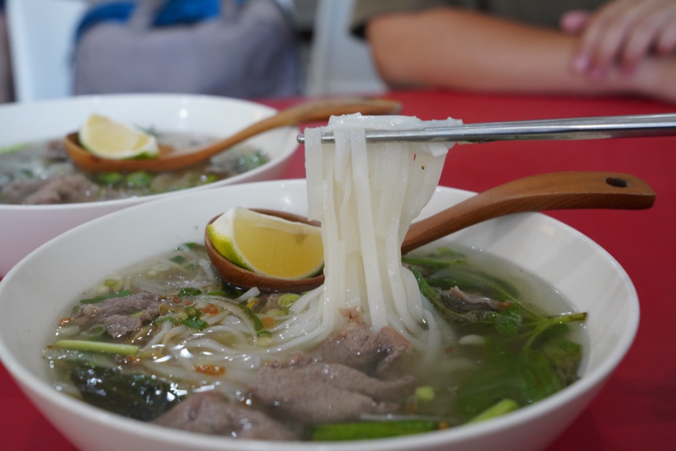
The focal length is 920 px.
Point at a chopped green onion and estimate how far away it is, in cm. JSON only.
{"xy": [371, 429], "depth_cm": 25.8}
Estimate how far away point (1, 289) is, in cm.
27.9
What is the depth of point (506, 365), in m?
0.287
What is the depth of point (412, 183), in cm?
31.5
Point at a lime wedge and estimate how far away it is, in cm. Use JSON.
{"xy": [268, 243], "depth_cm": 33.9}
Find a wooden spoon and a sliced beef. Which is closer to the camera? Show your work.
Wooden spoon: at (478, 212), depth ≈ 33.1 cm
Sliced beef: at (326, 393), depth ≈ 27.2 cm
Comparison: 27.2 < 33.1
Answer: sliced beef
